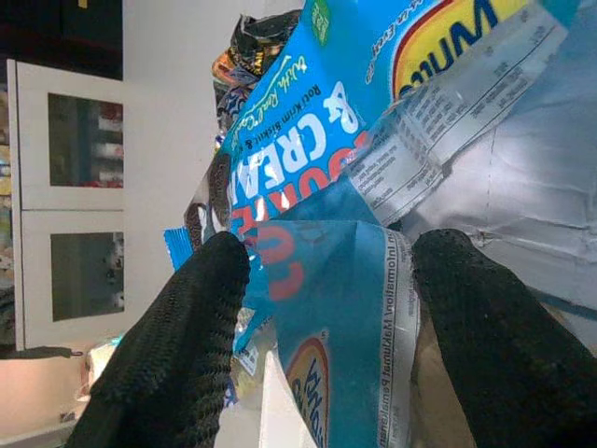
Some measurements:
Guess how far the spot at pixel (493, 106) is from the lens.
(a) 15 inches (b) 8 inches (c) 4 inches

(c)

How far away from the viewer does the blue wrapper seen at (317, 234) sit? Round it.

4 inches

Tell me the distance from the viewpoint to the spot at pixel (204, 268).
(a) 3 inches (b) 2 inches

(a)

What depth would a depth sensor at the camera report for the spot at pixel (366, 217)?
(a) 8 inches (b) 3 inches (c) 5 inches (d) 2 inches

(c)

